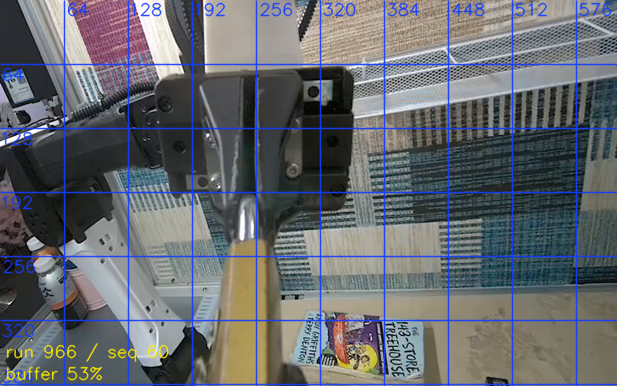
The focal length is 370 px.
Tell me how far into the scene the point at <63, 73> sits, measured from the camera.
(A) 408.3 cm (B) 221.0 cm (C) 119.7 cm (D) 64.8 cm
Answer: (D) 64.8 cm
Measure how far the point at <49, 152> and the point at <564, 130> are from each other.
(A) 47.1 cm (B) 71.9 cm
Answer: (B) 71.9 cm
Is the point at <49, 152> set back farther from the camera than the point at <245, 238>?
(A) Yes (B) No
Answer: (A) Yes
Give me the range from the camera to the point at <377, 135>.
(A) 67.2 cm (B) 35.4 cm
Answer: (A) 67.2 cm
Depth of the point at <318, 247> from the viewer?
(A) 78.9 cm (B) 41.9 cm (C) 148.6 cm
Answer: (A) 78.9 cm
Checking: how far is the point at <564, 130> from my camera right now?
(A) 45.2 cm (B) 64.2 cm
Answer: (B) 64.2 cm
